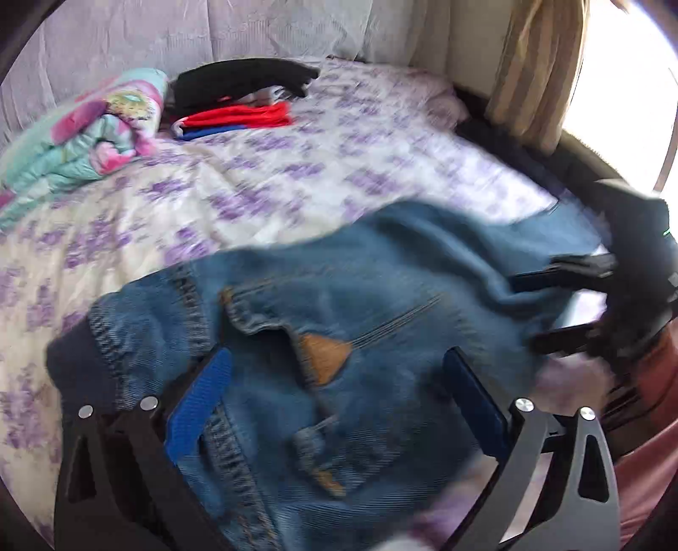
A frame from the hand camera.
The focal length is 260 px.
(1) If I'm looking through this camera, how far away is the bed sheet @ column 271, row 186 in centimetres?
Solution: 24.9 cm.
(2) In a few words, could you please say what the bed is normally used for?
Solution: Sleeping or resting
(3) Which of the point at column 421, row 107 and the point at column 235, row 356 is at the front, depth-wise?
Solution: The point at column 235, row 356.
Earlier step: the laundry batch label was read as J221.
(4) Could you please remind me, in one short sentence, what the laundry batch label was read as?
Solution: The laundry batch label was read as J221.
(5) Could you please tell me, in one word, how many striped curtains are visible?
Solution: One
(6) Relative to the camera, is the jeans @ column 382, row 305 farther off than the point at column 420, row 251?
Solution: No.
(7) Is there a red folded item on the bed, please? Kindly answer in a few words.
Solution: Yes, there is.
